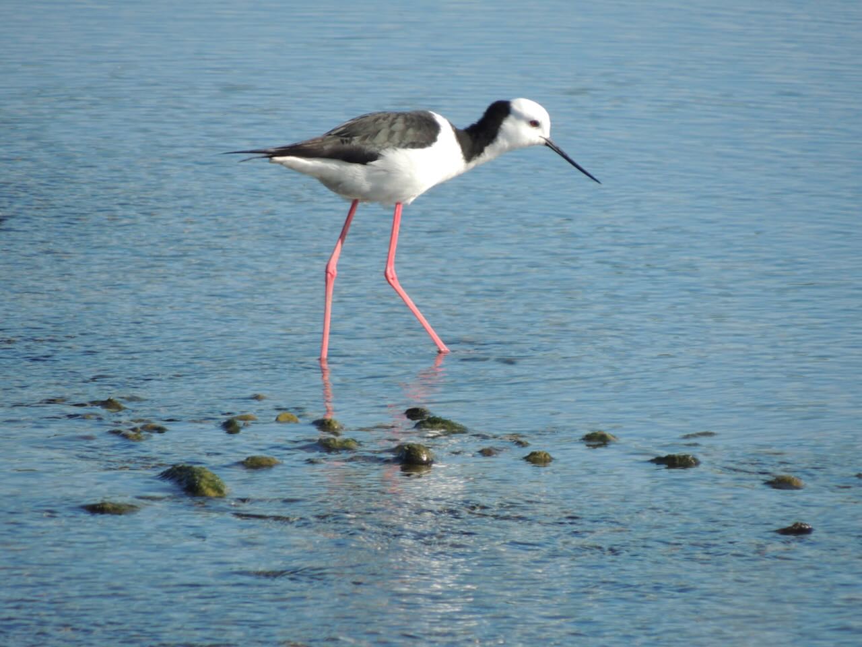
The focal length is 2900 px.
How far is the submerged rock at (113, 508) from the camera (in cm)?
1231.2
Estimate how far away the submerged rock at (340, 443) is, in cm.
1407.0
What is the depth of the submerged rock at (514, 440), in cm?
1439.1
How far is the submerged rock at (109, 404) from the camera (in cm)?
1514.1
